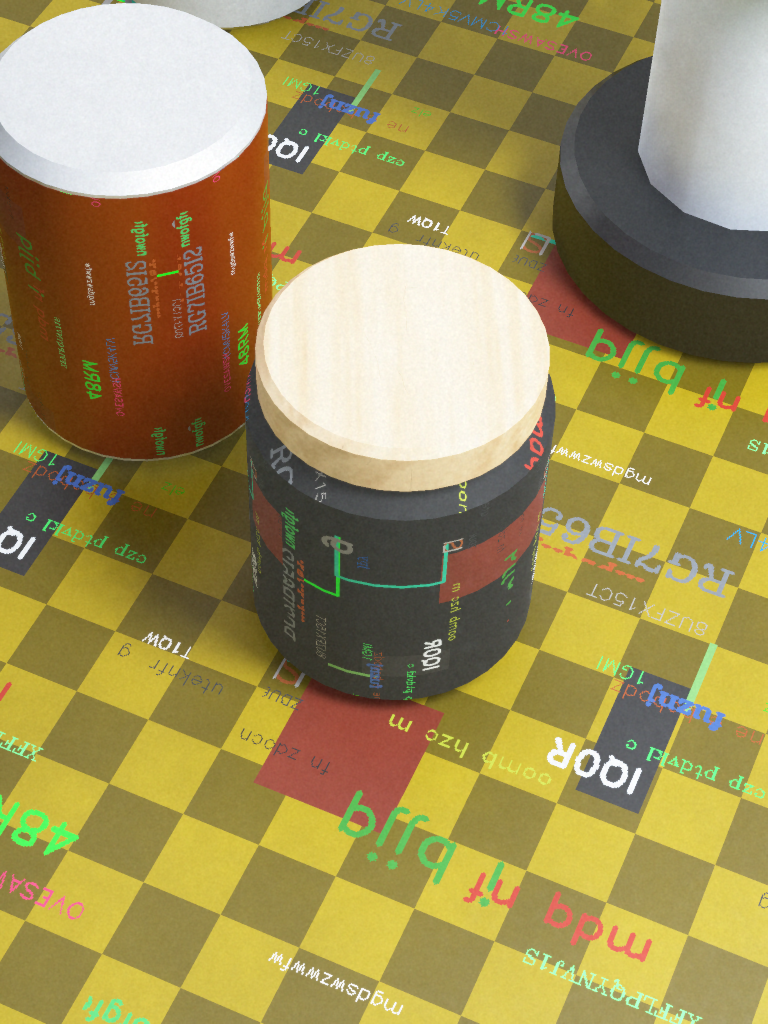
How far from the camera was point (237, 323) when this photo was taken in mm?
563

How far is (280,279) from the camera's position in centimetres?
64.0

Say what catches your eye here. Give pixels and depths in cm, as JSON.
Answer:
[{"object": "jar", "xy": [397, 468], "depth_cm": 46.8}]

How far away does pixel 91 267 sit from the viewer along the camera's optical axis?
0.53 m

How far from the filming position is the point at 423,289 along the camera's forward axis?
49.7 cm

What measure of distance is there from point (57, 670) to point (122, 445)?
0.07m

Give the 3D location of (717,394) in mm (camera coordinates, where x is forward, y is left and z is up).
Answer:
(615, -99, 35)

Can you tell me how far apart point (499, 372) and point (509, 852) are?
4.85 inches

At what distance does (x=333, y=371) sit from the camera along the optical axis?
480 mm

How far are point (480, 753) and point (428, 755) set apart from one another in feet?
0.04

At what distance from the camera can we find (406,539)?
0.48 metres

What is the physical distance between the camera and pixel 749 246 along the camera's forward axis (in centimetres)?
60.4

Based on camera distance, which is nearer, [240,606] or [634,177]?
[240,606]

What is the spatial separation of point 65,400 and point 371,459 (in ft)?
0.46

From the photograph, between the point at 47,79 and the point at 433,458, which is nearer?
the point at 433,458

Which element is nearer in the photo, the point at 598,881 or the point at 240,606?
the point at 598,881

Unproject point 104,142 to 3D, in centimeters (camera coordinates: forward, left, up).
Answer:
(51.4, 7.0, 9.2)

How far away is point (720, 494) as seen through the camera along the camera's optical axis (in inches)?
23.26
